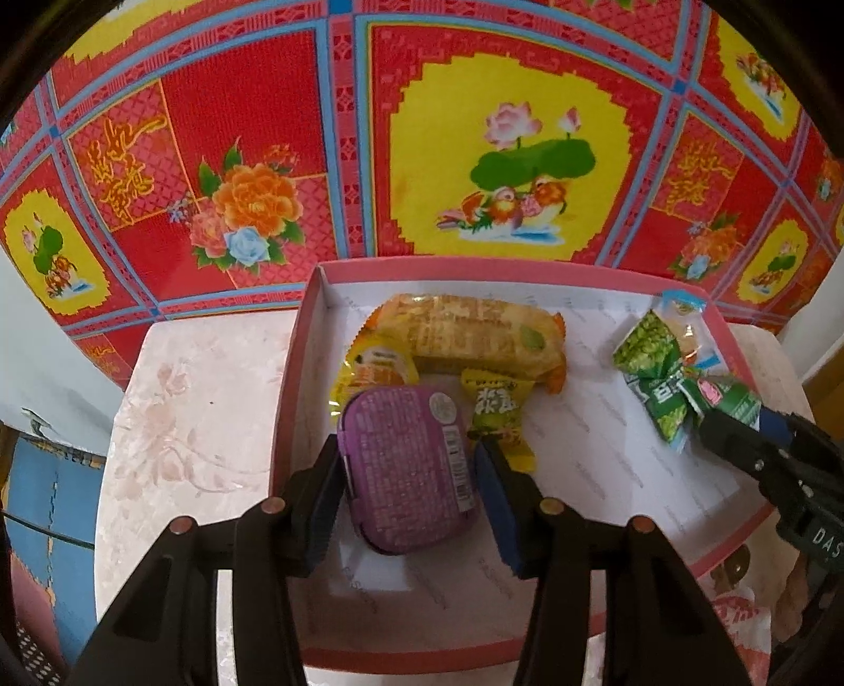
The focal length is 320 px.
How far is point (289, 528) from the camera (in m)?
0.071
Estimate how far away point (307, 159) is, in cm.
11.0
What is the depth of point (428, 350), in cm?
13.8
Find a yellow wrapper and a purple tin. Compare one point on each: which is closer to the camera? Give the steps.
Yellow wrapper: at (376, 358), depth ≈ 13.6 cm
Purple tin: at (400, 437), depth ≈ 10.5 cm
Compare the depths: 10.5 < 13.6
Closer: purple tin
